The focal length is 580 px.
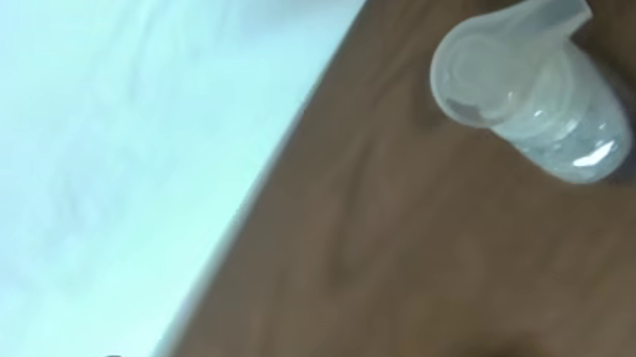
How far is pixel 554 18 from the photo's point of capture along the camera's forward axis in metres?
0.165

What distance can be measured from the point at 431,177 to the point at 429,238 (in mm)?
40

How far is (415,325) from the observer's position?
385mm

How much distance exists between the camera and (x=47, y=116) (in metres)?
0.336

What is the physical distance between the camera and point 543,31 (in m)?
0.168

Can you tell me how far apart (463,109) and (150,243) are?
12.72 inches

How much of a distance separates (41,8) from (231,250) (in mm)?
259

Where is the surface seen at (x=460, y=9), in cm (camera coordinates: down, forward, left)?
(-10.9, 36.7, -9.2)

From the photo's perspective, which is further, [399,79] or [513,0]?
[399,79]

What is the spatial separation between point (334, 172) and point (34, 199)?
0.189 meters

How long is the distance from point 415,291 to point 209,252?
0.649 feet

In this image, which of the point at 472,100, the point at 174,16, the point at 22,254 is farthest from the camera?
the point at 22,254

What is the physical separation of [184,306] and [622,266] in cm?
37.5

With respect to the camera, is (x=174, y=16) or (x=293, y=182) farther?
(x=293, y=182)

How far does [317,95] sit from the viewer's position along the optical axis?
1.459 feet

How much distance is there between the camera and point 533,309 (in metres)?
0.329

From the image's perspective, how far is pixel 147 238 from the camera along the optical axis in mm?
447

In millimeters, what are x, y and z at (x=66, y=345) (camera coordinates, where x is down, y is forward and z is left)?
(129, 474, 189)

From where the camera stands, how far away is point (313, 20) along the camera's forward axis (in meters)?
0.400

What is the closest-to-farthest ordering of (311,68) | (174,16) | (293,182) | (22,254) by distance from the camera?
(174,16), (22,254), (311,68), (293,182)

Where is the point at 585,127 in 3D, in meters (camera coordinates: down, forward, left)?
(-0.020, 0.211, -0.103)

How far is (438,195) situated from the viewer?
0.375 metres

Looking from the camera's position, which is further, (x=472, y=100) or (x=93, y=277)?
(x=93, y=277)
